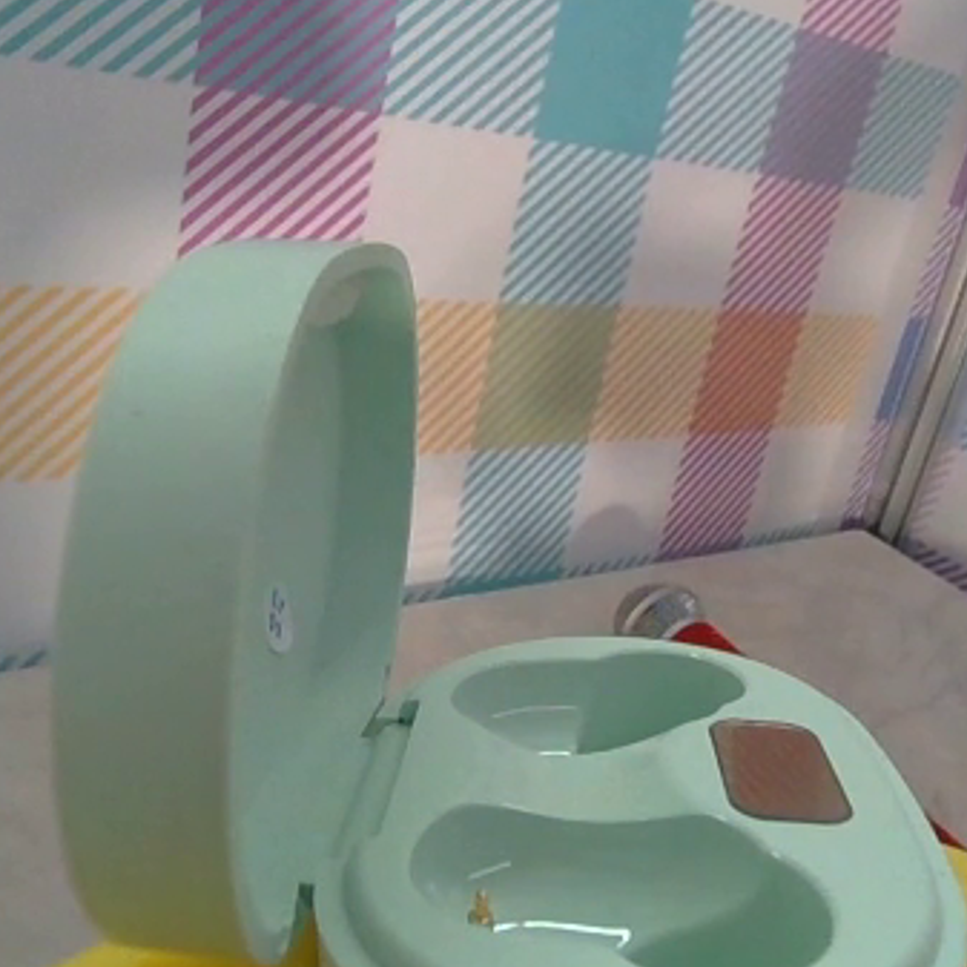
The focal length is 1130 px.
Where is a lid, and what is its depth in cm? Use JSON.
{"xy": [242, 494], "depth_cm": 5.3}
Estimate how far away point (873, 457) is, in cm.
92.8
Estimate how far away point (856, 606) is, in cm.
76.5
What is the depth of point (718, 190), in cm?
68.2
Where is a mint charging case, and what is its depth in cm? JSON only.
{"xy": [632, 902], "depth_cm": 7.0}
